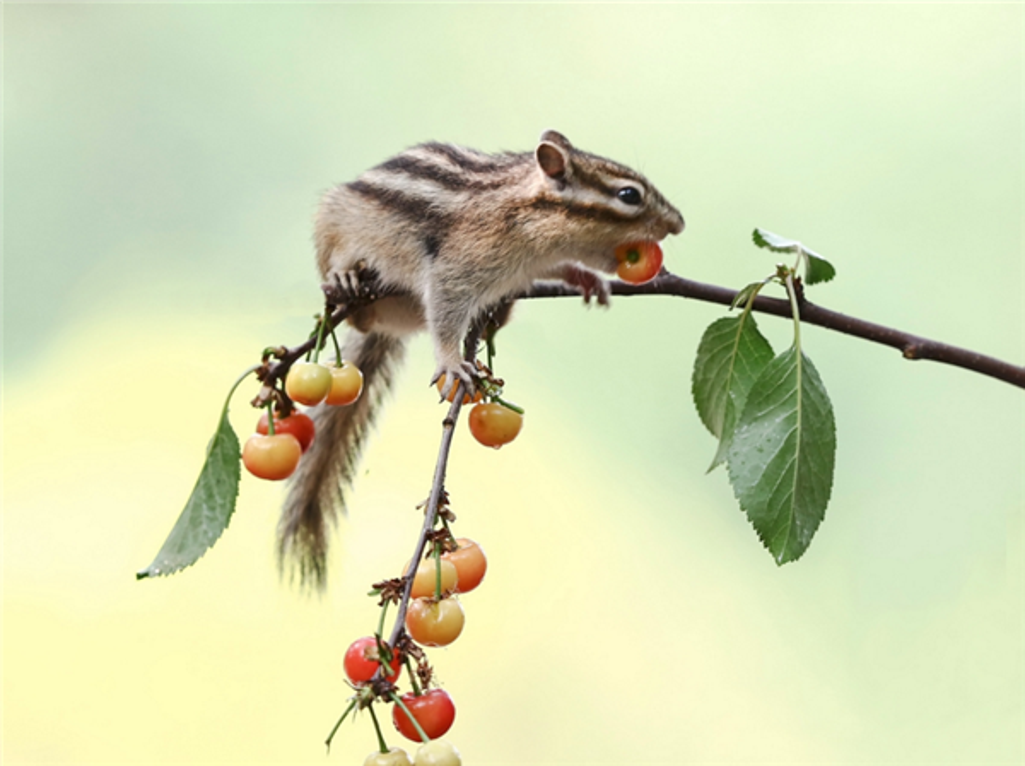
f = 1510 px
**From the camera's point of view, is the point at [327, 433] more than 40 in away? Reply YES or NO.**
NO

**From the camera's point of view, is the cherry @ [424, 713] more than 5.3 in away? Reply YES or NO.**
YES

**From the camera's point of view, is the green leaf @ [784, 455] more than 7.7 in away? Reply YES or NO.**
YES

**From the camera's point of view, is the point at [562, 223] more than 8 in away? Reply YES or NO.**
YES

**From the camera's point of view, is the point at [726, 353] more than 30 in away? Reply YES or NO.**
NO

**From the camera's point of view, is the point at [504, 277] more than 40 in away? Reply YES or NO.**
NO

